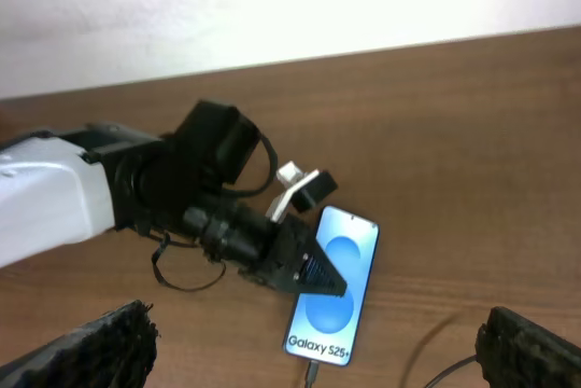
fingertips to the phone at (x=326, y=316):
0.296 m
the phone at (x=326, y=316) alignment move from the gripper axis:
0.006 m right, 0.205 m down
